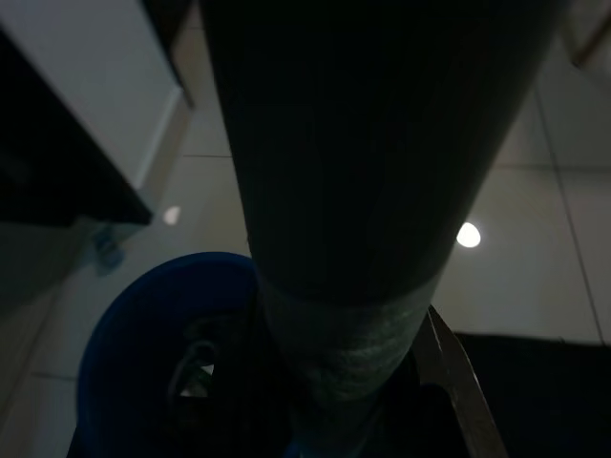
Prompt: Between pixel <42, 335> and pixel <597, 341>, which is further from where the shot was taken?
(a) pixel <597, 341>
(b) pixel <42, 335>
Response: b

Prompt: distance camera pixel <74, 121>
(a) 643 millimetres
(b) 1000 millimetres
(c) 414 millimetres
(d) 266 millimetres
Response: a

Prompt: What's the camera depth reading for pixel <160, 197>?
(a) 896 millimetres
(b) 555 millimetres
Response: a

Prompt: camera to pixel <133, 224> distance pls
(a) 210 millimetres
(b) 1770 millimetres
(c) 869 millimetres
(d) 427 millimetres
Response: c

Prompt: Is pixel <440, 214> further back in the scene than pixel <20, 383>?
(a) No
(b) Yes
Response: a

Prompt: Could you work out the distance between pixel <20, 383> and pixel <42, 335>?
(a) 28 millimetres
(b) 93 millimetres
(c) 51 millimetres
Response: b

Prompt: In three-dimensional space, how far apart are pixel <597, 341> and pixel <133, 224>?
(a) 454 millimetres
(b) 938 millimetres
(c) 220 millimetres
(d) 1938 millimetres
Response: b

